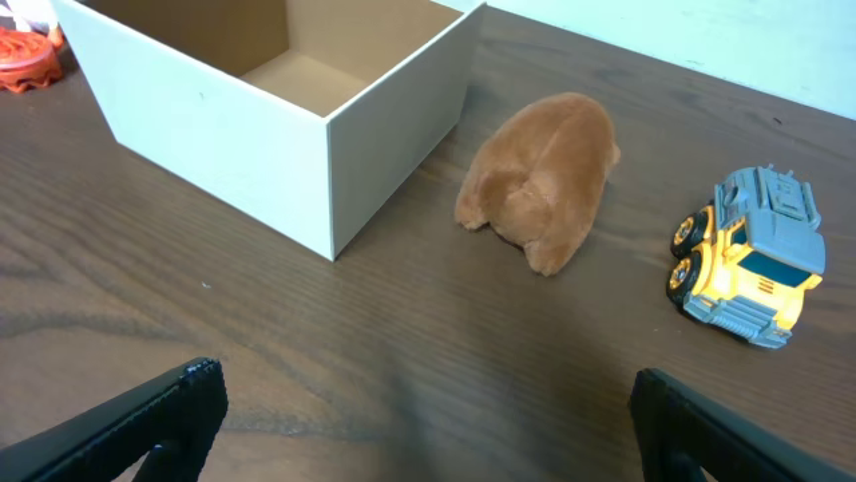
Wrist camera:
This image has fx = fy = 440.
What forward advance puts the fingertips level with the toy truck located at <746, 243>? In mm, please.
145 millimetres.

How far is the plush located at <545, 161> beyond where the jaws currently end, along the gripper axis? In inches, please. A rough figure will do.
7 inches.

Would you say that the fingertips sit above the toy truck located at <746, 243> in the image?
No.

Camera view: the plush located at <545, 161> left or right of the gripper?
Right.

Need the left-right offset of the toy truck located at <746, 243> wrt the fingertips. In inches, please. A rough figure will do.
7 inches to the right.

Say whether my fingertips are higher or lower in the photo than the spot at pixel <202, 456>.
Higher.

